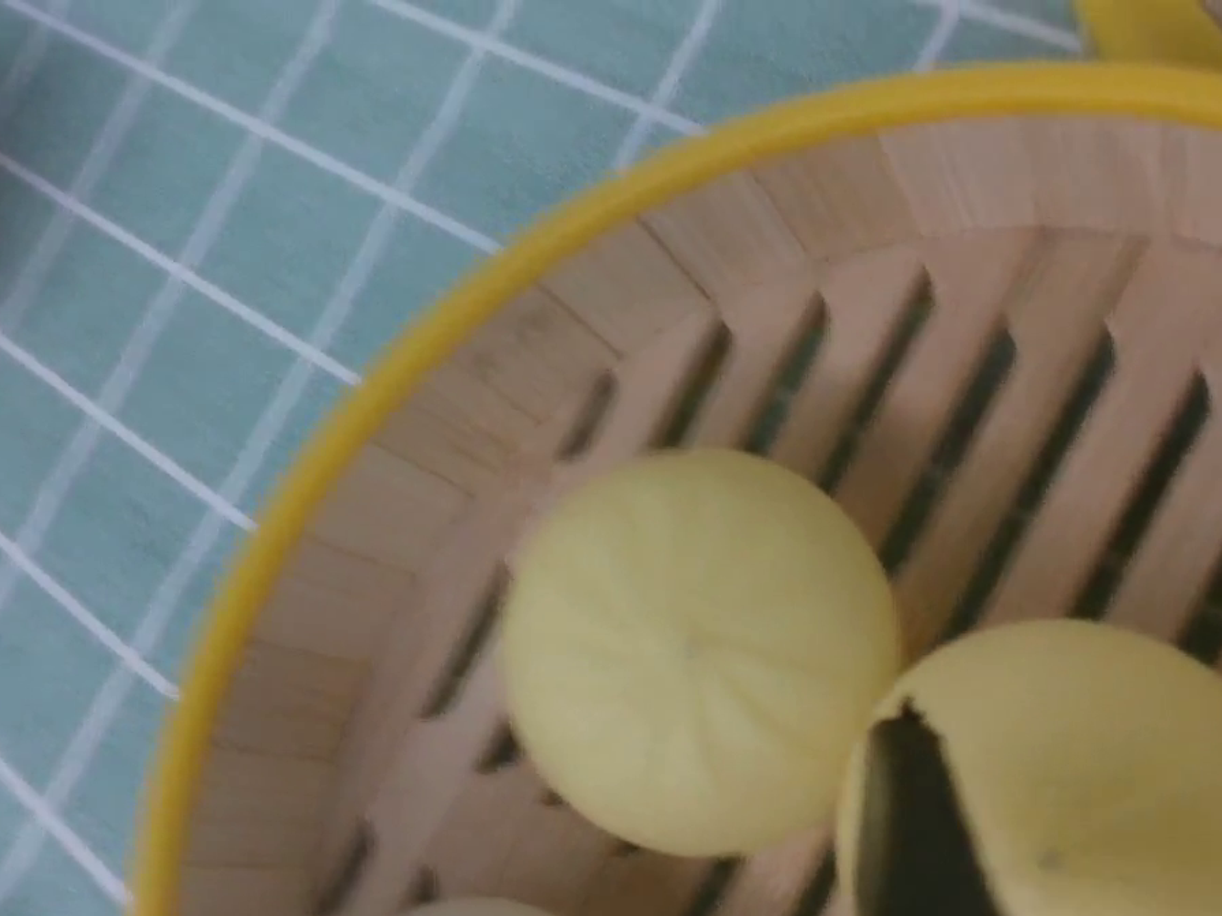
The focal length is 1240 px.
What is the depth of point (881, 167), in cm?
17.0
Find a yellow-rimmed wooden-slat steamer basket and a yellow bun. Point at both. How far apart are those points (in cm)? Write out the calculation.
Yellow-rimmed wooden-slat steamer basket: at (1046, 291), depth ≈ 18.1 cm
Yellow bun: at (701, 623), depth ≈ 15.8 cm
Offset across the image ≈ 7.0 cm
Depth offset = 18.1 - 15.8 = 2.3 cm
Distance = sqrt(offset across the image^2 + depth offset^2) = sqrt(7.0^2 + 2.3^2) = 7.4 cm
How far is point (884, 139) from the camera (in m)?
0.165
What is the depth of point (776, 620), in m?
0.158
